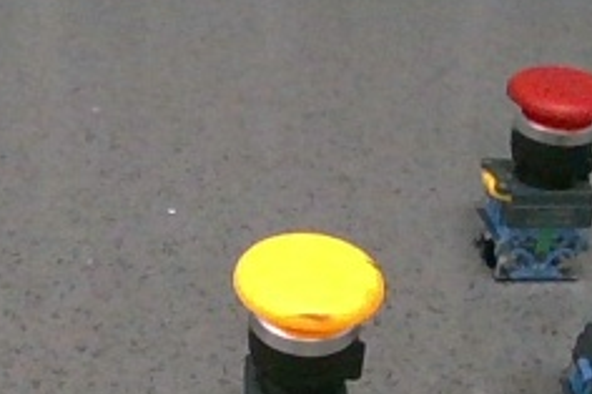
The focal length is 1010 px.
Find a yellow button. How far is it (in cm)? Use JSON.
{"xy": [307, 282], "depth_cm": 25.8}
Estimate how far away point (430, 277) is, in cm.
38.6
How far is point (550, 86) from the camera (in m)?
0.358
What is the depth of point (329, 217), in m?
0.424
